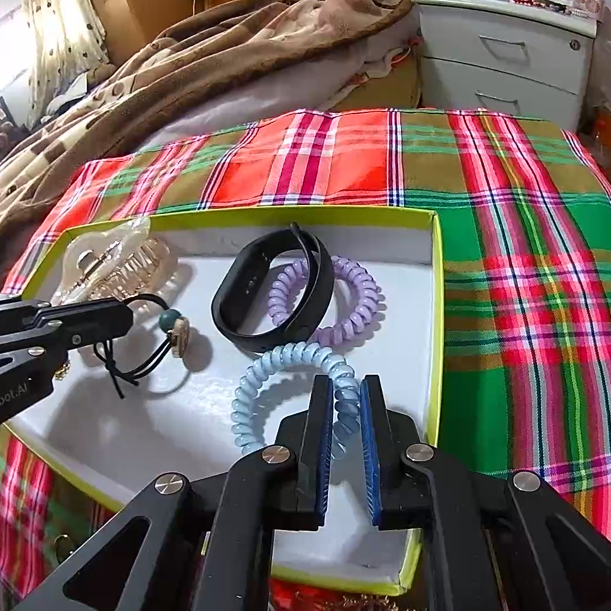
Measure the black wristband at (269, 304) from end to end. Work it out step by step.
Actual size ≈ 6.2 cm
Edges: (243, 348), (311, 234)
Size in pixels = √((311 - 243)² + (348 - 234)²) = 133 px
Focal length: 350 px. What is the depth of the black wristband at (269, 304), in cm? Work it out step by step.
Depth = focal length · actual size / size in pixels = 350 · 6.2 / 133 = 16.3 cm
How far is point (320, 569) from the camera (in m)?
0.099
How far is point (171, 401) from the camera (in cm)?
14.7
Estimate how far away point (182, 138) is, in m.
0.441
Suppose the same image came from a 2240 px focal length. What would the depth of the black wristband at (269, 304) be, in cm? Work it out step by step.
Depth = focal length · actual size / size in pixels = 2240 · 6.2 / 133 = 104.4 cm
